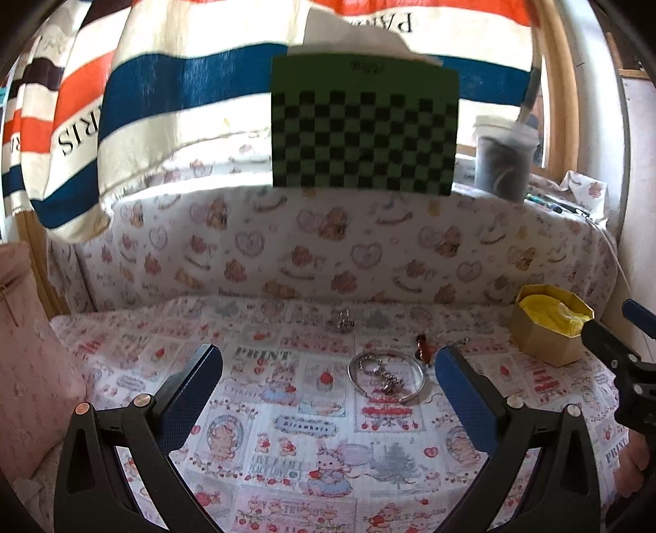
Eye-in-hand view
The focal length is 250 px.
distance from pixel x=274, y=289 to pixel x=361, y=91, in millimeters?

Approximately 237 millimeters.

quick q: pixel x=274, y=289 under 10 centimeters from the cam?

No.

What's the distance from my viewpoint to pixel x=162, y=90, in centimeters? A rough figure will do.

Pixel x=162, y=90 sits about 14 centimeters away.

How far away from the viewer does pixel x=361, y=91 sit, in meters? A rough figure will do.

0.17 meters, roughly.

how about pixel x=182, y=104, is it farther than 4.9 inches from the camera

Yes.

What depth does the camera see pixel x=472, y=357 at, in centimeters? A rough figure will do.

Looks like 21 centimeters.

